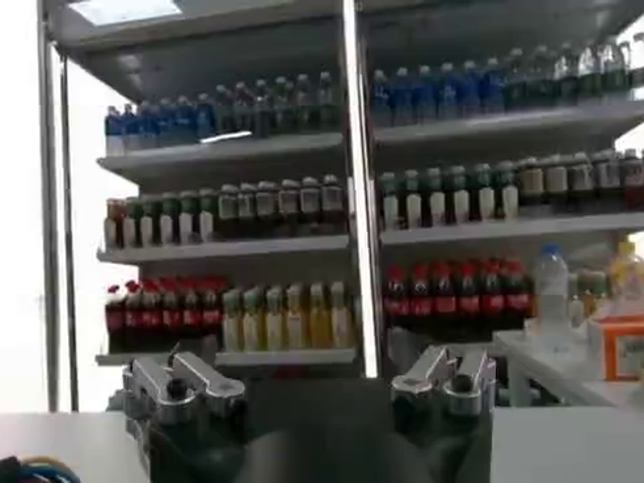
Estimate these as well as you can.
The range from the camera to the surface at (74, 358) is 136 cm.
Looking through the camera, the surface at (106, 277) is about 214 cm away.
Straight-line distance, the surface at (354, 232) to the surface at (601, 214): 78 cm.
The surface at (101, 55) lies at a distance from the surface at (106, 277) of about 109 cm.
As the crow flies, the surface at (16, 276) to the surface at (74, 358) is 120 cm.
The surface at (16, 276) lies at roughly 221 cm from the camera.
